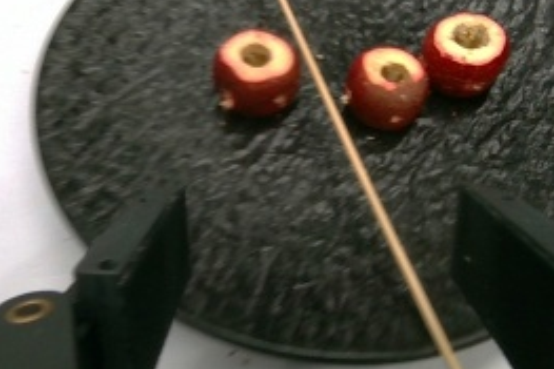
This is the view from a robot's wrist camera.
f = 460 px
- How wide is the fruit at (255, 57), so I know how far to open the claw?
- 30 mm
